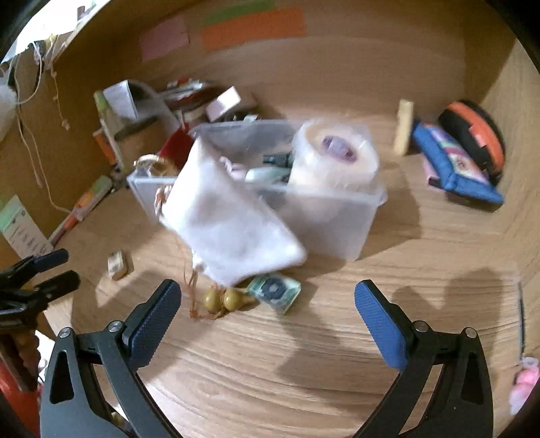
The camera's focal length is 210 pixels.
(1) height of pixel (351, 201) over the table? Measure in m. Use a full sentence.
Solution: Measured up from the table, pixel (351, 201) is at 0.070 meters.
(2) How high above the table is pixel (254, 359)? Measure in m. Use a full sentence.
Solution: Relative to the table, the height of pixel (254, 359) is 0.000 meters.
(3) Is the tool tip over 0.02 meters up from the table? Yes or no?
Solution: yes
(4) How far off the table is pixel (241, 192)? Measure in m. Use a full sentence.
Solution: Relative to the table, the height of pixel (241, 192) is 0.081 meters.
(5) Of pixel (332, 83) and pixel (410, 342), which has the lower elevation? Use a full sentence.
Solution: The one that's lower is pixel (410, 342).
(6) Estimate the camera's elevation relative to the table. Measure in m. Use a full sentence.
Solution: The lens's height over the table is 0.155 meters.
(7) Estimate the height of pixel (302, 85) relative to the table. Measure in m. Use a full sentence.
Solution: Pixel (302, 85) is 0.109 meters above the table.
